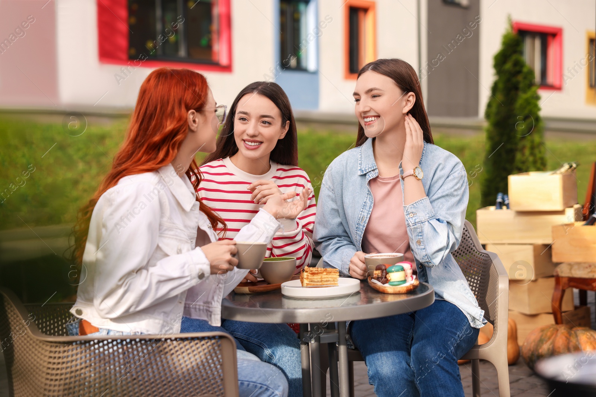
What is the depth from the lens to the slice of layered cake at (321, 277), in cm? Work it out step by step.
Opposite edges: (300, 276), (338, 278)
Real size across the line of sight ≈ 13.4 cm
Apparent size = √((338 - 300)² + (278 - 276)²) = 38 px
Focal length ≈ 580 px
Depth = focal length · real size / apparent size = 580 · 13.4 / 38 = 204.5 cm
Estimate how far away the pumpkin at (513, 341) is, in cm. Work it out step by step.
Opposite edges: (512, 318), (512, 364)
Real size across the line of sight ≈ 33.3 cm
Apparent size = 364 - 318 = 46 px
Depth = focal length · real size / apparent size = 580 · 33.3 / 46 = 419.9 cm
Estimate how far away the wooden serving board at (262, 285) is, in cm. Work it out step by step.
Opposite edges: (234, 288), (298, 279)
Real size across the line of sight ≈ 23.8 cm
Apparent size = √((298 - 234)² + (288 - 279)²) = 65 px
Depth = focal length · real size / apparent size = 580 · 23.8 / 65 = 212.4 cm
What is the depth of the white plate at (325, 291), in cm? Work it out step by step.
Opposite edges: (281, 289), (360, 285)
Real size across the line of sight ≈ 26.7 cm
Apparent size = √((360 - 281)² + (289 - 285)²) = 79 px
Depth = focal length · real size / apparent size = 580 · 26.7 / 79 = 196.0 cm
